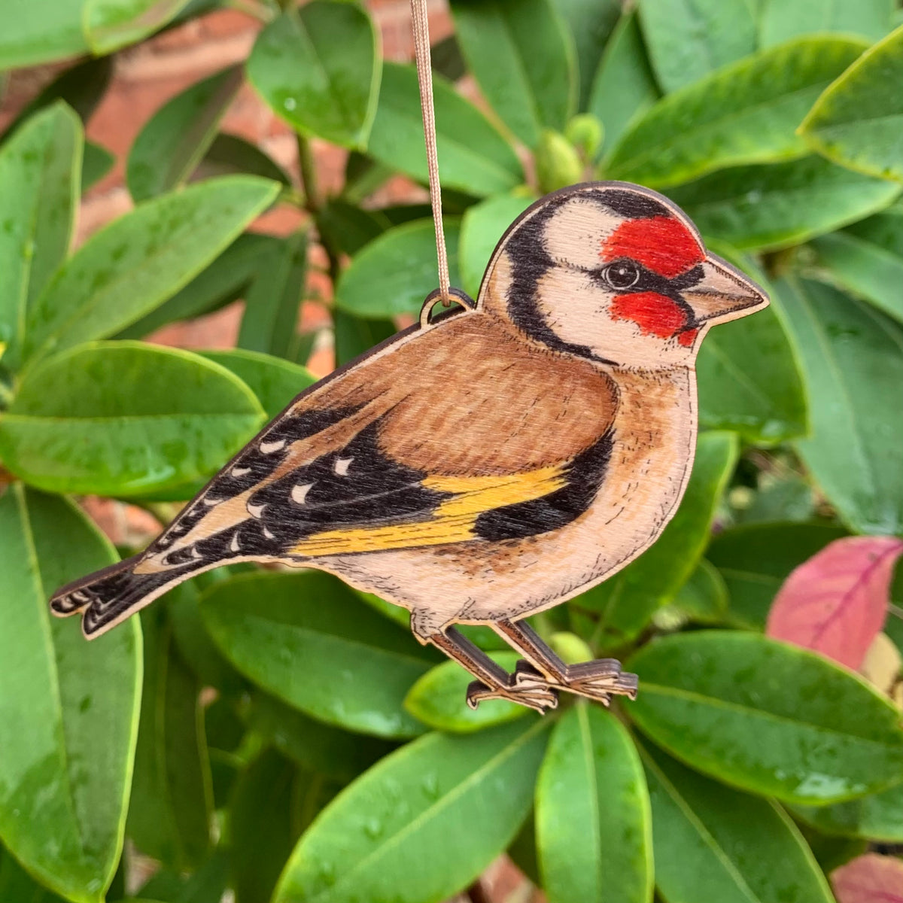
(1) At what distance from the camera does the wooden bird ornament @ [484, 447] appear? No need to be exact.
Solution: 16 centimetres.
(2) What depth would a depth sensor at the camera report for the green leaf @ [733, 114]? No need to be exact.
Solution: 22 centimetres.
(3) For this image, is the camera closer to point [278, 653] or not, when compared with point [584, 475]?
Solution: No.
